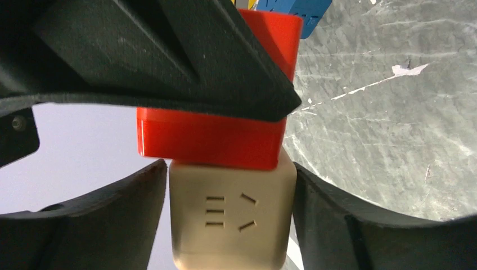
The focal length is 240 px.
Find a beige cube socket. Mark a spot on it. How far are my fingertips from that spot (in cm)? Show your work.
Where the fingertips would meet: pixel (227, 165), depth ~ 14.9 cm
Beige cube socket: pixel (230, 202), depth ~ 10.6 cm
Forward = object depth - fingertip depth = 10.6 - 14.9 = -4.3 cm
Right of the fingertips ~ 0.3 cm
Down from the fingertips ~ 1.1 cm
Distance = sqrt(forward**2 + right**2 + down**2) = sqrt((-4.3)**2 + 0.3**2 + 1.1**2) = 4.4 cm
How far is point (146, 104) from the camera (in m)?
0.08
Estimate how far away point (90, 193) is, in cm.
9.0
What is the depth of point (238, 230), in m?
0.11
